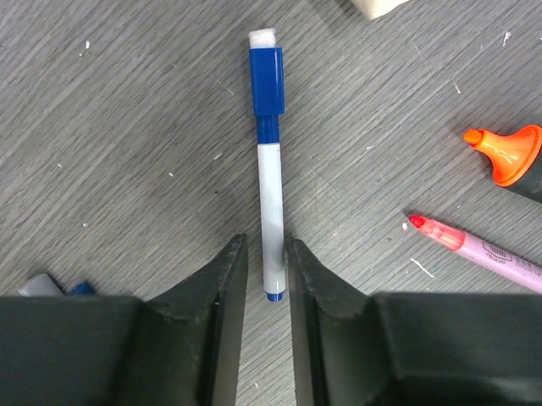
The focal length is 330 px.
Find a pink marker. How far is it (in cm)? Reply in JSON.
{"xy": [472, 249], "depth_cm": 14.8}
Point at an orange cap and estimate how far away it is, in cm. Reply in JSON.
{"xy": [512, 154], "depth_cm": 13.1}
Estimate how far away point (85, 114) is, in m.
0.13
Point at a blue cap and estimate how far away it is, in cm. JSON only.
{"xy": [273, 298], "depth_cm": 15.2}
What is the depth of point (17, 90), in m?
0.13
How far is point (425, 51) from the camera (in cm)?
13.2
